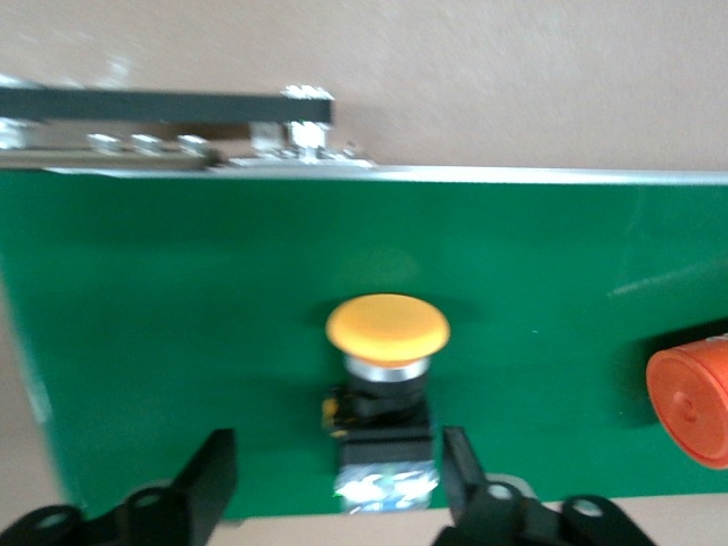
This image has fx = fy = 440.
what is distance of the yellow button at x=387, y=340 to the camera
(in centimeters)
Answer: around 14.9 centimeters
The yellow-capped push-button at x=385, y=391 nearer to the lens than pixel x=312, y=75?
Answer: yes
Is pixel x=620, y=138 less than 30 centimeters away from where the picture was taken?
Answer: yes
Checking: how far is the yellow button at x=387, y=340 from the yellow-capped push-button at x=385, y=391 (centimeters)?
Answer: around 2.1 centimeters
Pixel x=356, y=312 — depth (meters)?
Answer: around 0.157 meters
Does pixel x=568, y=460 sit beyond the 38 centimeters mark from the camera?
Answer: no
